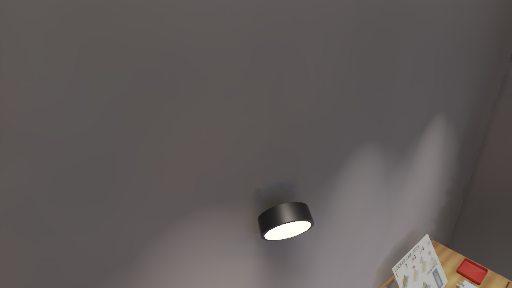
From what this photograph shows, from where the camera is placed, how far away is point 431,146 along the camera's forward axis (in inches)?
43.79

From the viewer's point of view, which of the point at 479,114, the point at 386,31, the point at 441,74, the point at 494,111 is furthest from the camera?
the point at 494,111

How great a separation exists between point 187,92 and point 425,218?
177.9 cm

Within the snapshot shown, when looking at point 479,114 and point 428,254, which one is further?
point 479,114

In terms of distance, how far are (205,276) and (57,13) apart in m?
0.589

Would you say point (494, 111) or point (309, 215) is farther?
point (494, 111)

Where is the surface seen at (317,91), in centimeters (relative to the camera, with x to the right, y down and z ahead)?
(16.9, -14.5, 55.6)

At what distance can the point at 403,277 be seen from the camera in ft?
3.664

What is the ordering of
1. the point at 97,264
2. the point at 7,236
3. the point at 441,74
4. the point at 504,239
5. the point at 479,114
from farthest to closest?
the point at 504,239, the point at 479,114, the point at 441,74, the point at 97,264, the point at 7,236

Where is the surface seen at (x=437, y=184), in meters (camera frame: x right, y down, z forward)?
(1.214, 0.271, 1.351)

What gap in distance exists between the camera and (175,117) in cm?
38.2

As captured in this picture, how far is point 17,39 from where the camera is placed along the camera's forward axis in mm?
258

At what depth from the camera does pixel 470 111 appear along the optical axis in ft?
4.306

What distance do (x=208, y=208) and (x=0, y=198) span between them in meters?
0.321

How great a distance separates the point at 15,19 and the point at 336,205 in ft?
2.883

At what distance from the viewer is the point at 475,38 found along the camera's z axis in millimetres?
1040

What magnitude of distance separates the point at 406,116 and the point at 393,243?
2.632 feet

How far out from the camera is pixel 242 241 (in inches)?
21.88

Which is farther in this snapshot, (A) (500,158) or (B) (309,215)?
(A) (500,158)

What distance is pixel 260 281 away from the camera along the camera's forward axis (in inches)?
25.26

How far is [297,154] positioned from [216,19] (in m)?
0.384

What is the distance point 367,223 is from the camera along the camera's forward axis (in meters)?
0.942

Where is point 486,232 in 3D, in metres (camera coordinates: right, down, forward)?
(2.075, 0.797, 1.818)
